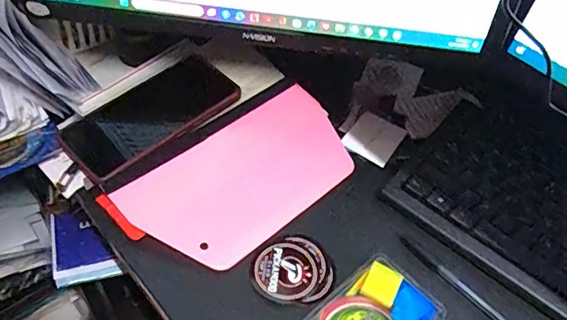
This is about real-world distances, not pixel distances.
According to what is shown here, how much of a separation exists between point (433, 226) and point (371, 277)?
0.09 metres

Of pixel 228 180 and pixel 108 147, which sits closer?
pixel 228 180

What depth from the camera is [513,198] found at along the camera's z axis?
446 millimetres

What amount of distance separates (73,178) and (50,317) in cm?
48.9

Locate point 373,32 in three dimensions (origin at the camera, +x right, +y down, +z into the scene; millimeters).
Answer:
(84, -119, 461)

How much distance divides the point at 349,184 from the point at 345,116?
0.09 m

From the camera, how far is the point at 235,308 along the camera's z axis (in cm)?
39.7

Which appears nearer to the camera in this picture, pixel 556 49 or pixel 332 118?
pixel 556 49

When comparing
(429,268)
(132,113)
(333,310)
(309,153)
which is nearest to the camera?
(333,310)

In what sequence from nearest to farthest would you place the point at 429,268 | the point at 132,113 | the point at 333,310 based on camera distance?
the point at 333,310
the point at 429,268
the point at 132,113

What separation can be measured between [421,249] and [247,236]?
152 mm

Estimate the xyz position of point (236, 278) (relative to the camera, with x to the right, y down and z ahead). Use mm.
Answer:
(-39, 97, 405)

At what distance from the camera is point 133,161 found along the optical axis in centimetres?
45.2

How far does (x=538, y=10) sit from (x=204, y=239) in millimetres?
357

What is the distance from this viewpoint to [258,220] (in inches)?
17.10

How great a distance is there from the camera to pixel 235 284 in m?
0.40

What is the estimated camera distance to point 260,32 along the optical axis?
468 millimetres

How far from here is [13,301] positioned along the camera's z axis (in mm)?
672

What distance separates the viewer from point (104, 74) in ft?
1.91

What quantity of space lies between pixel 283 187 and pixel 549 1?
28.6 cm

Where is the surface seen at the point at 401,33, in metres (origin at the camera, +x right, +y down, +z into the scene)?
(0.110, -0.118, 0.462)

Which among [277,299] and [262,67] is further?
[262,67]

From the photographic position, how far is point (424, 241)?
43.4cm
